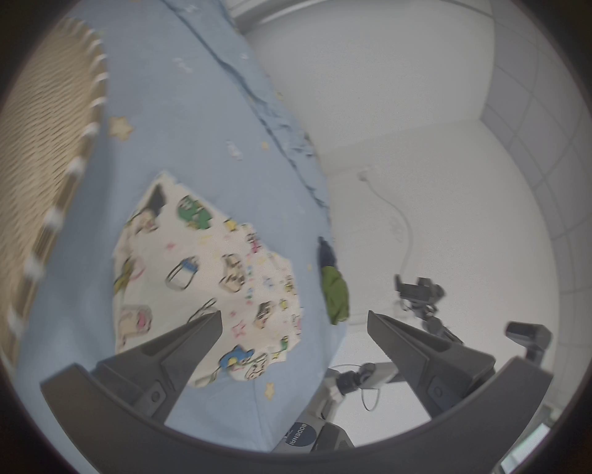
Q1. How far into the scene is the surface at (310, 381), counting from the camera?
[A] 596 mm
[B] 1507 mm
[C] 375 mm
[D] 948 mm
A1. [C] 375 mm

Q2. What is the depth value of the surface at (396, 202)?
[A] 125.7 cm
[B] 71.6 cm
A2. [A] 125.7 cm

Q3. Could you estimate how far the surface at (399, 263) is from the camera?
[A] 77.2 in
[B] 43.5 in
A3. [B] 43.5 in

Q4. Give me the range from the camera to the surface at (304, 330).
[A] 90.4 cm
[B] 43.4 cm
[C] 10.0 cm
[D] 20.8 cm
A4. [B] 43.4 cm

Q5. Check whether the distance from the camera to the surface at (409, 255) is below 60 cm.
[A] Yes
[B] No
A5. [B] No

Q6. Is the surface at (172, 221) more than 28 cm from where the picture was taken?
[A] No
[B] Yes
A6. [A] No

